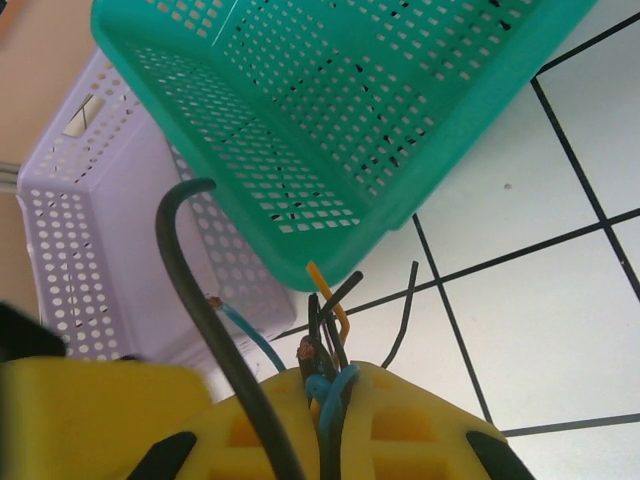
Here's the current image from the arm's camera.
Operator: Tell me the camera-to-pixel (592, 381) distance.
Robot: 21.6 cm
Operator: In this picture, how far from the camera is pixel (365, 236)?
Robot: 18.3 cm
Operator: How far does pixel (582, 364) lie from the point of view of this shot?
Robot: 21.9 cm
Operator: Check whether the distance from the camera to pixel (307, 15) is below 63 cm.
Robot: yes
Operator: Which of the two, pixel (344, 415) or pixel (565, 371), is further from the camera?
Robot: pixel (565, 371)
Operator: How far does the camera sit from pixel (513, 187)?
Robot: 24.5 cm
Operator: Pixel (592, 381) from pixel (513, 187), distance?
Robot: 11.9 cm
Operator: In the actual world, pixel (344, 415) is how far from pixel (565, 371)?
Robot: 21.0 cm
